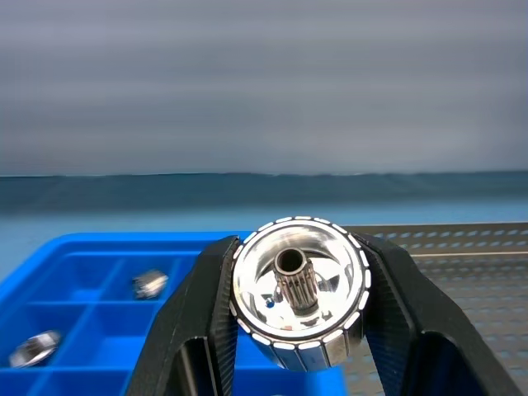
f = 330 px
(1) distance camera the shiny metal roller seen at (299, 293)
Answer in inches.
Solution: 3.0
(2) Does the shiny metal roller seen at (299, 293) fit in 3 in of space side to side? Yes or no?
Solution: Yes
